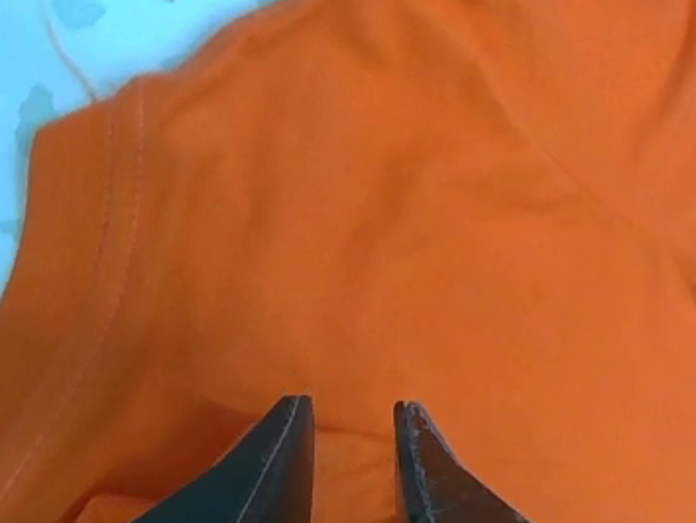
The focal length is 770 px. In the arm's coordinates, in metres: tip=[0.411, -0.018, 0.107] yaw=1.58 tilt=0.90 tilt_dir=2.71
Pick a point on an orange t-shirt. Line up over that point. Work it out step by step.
Orange t-shirt: at (474, 181)
Where the gripper would land: (216, 353)
Error right in the image ≈ 0.092 m
Error up in the image ≈ 0.054 m
Image right, in the arm's axes = (cos(yaw), sin(yaw)) = (cos(1.58), sin(1.58)) = (-0.009, 1.000)
Image up, in the arm's axes = (-sin(yaw), cos(yaw)) = (-1.000, -0.009)
Move = error right · image right + error up · image up = 0.092 · (-0.009, 1.000) + 0.054 · (-1.000, -0.009) = (-0.055, 0.092) m
Target = tip + move = (0.411, -0.018) + (-0.055, 0.092) = (0.356, 0.074) m
Distance to move = √((-0.055)² + 0.092²) = 0.107 m
Lined up to begin with (within 0.02 m)? 0.107 ≥ 0.02, so no
